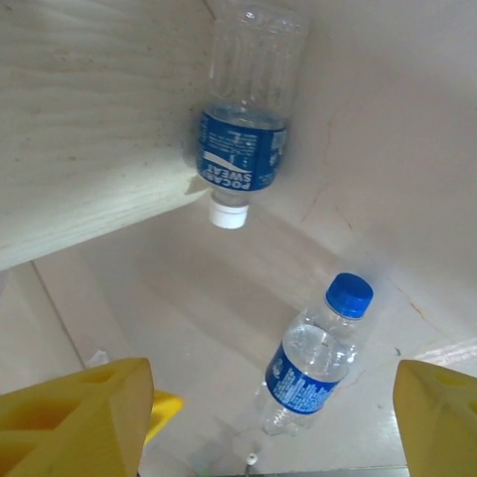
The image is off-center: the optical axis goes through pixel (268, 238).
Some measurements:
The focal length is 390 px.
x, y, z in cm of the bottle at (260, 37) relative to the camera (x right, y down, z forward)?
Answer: (-0.5, -12.2, 23.5)
